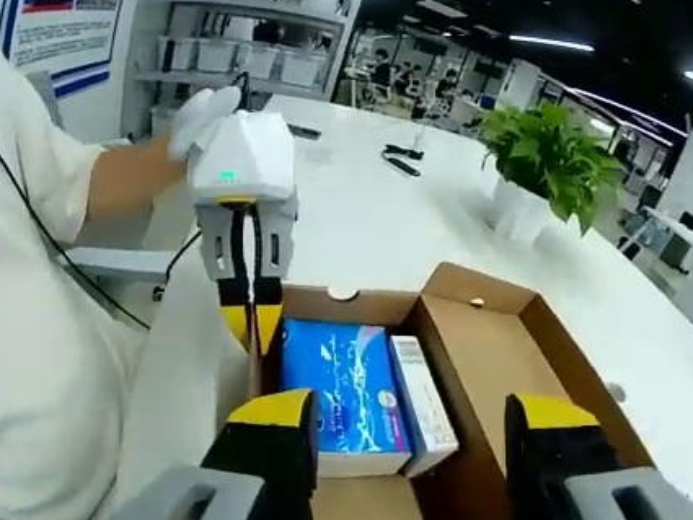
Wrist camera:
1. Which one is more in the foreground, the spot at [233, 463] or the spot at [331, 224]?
spot at [233, 463]
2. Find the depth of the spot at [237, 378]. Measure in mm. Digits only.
306
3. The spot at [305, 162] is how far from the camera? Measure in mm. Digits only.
808
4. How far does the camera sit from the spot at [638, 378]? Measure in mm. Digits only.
386
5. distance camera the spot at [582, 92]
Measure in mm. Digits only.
4144
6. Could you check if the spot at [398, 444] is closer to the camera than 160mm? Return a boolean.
False
